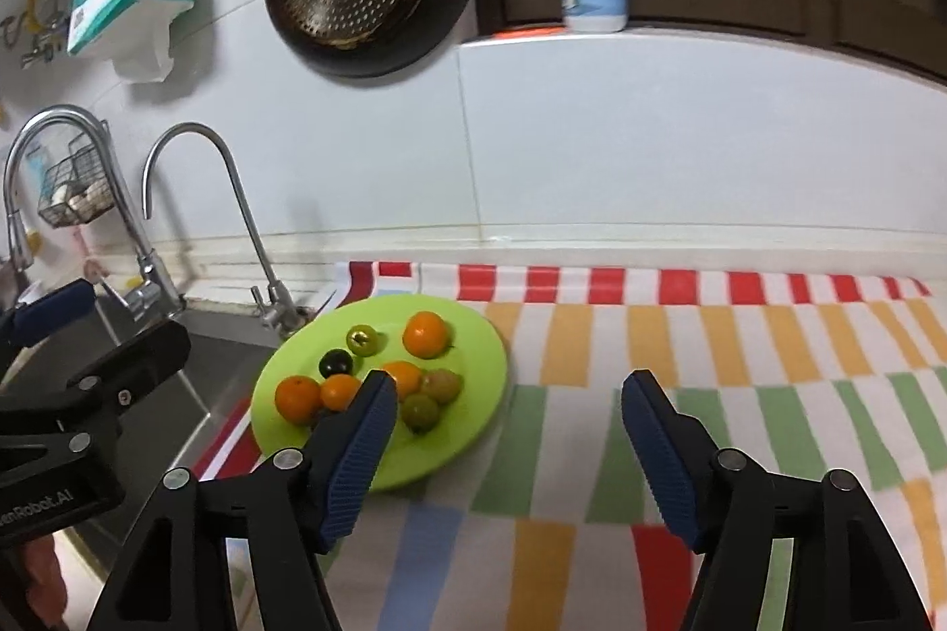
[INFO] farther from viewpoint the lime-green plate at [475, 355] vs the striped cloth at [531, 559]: The lime-green plate
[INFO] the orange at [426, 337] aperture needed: 4.0 centimeters
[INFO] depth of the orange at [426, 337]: 33.4 centimeters
